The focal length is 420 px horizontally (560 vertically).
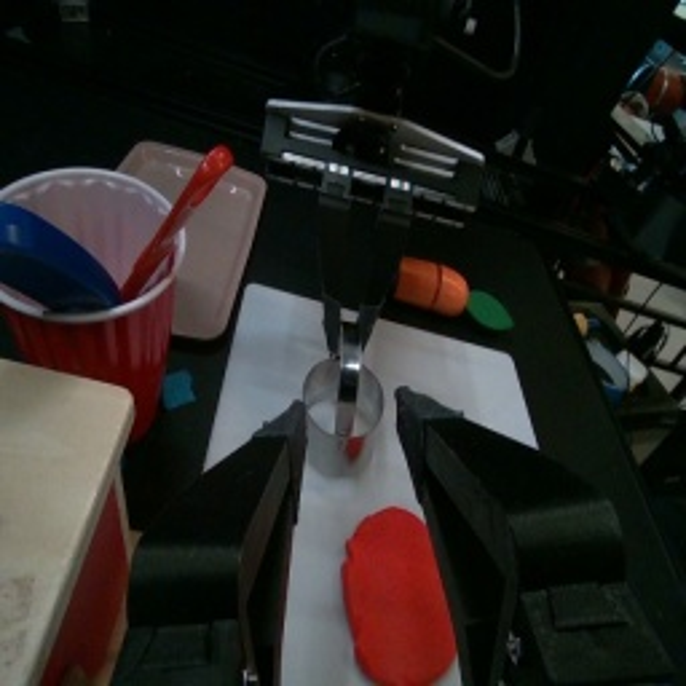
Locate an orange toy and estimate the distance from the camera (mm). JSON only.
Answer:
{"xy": [430, 282], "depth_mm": 402}

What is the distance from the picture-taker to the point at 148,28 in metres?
0.618

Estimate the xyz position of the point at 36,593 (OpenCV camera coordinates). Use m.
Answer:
(-0.090, 0.055, 0.121)

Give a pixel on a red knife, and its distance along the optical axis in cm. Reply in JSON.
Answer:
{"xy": [183, 204], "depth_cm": 16.5}

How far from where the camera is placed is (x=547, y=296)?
500 mm

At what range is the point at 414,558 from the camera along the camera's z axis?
0.264 metres

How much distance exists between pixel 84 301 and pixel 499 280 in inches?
17.07

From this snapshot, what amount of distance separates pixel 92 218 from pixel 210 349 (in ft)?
0.363

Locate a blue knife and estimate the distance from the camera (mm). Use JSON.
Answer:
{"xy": [38, 255], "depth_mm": 142}

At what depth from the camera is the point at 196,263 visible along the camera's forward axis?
377mm

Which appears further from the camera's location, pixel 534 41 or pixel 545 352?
pixel 534 41

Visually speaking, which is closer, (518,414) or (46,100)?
(518,414)

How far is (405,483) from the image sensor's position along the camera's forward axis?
30.4cm

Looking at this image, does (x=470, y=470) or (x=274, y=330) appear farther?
(x=274, y=330)

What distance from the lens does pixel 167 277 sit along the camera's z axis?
0.212 m

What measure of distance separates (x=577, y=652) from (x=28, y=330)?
220mm

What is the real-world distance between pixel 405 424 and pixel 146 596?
87mm

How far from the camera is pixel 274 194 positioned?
474 mm

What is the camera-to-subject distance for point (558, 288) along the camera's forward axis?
1.700 ft

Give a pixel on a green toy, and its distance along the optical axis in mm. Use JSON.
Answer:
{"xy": [491, 312], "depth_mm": 430}

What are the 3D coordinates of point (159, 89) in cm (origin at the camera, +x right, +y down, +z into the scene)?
(-23.1, -23.9, 52.1)

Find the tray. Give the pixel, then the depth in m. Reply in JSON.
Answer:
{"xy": [199, 229], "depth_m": 0.405}
